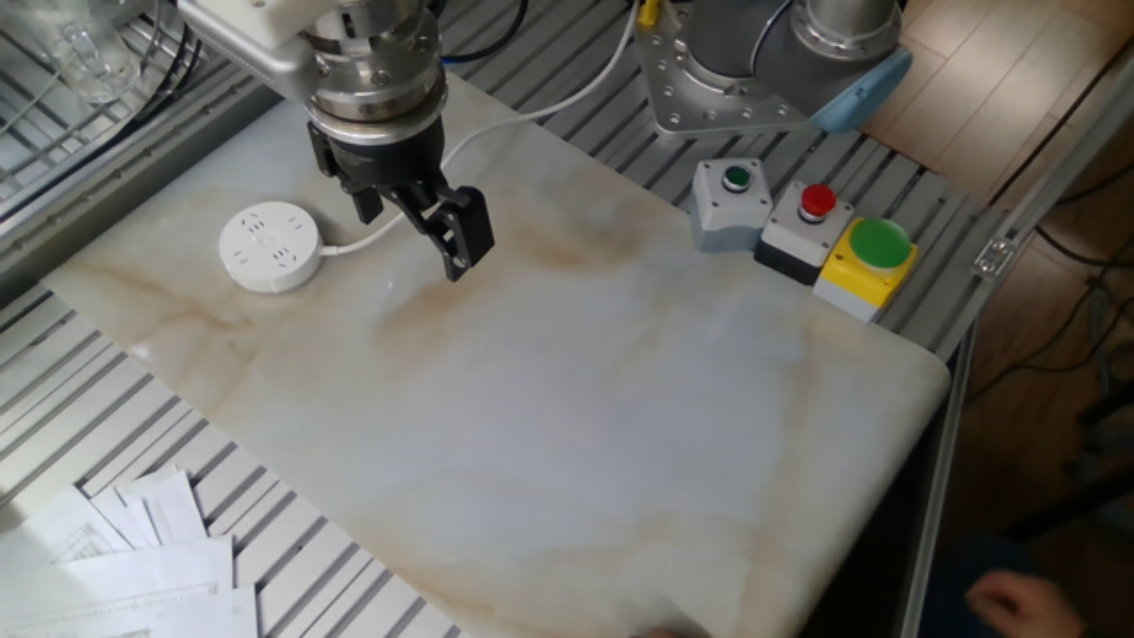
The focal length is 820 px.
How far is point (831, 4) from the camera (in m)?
0.786
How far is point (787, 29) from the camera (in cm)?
87.8
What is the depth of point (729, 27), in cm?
92.3
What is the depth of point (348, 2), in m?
0.412
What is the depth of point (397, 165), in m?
0.511
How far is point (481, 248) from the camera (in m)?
0.576
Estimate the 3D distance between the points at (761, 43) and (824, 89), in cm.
9.2
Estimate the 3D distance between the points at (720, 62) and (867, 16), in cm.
22.0
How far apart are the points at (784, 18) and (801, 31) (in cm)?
5.3
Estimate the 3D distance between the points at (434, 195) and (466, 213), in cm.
2.6
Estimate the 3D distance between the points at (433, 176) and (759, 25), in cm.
51.8
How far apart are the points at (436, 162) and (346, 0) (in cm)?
14.4
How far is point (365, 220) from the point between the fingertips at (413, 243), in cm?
4.4
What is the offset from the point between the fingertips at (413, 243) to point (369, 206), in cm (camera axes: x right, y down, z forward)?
-3.5, -2.9, 0.1
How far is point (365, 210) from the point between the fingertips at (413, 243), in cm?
4.6
